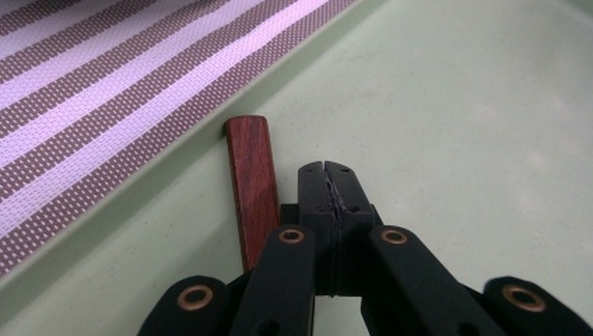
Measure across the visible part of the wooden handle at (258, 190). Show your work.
True size ≈ 1.5 cm
Opposite edges: (235, 194), (275, 188)
Apparent size = √((275 − 235)² + (194 − 188)²) = 40 px
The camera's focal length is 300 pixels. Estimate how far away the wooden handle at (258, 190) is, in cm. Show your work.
Distance = focal length × true size / apparent size = 300 × 1.5 / 40 = 11.2 cm
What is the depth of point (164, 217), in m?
0.11
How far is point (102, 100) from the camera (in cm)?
12.7
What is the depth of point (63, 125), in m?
0.12
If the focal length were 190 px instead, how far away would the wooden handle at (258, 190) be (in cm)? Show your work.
Distance = focal length × true size / apparent size = 190 × 1.5 / 40 = 7.1 cm
